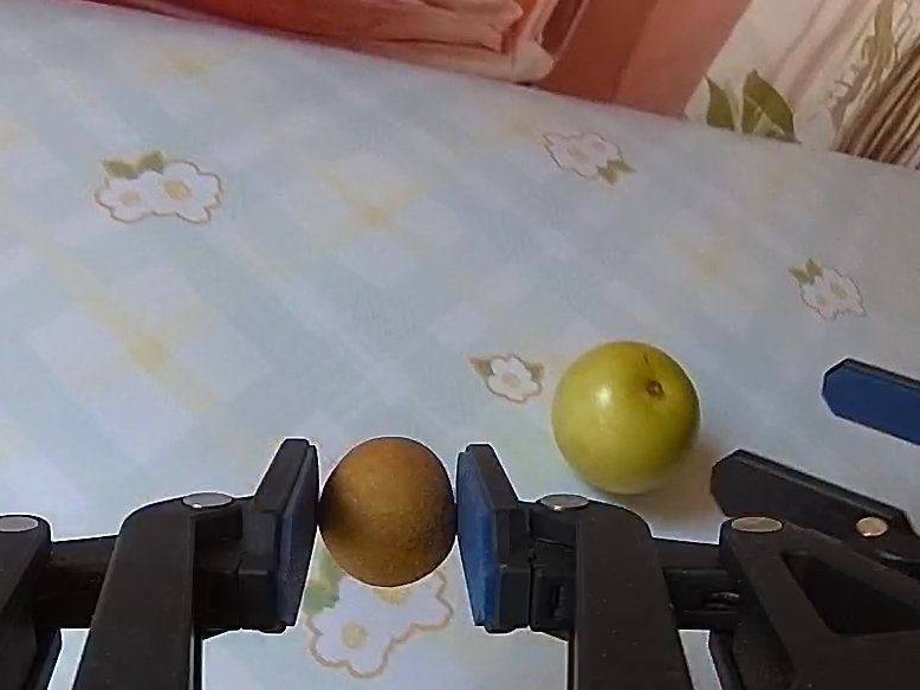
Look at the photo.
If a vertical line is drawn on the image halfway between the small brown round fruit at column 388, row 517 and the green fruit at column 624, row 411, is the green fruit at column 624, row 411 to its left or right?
right
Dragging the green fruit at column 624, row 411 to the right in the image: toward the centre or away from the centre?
away from the centre
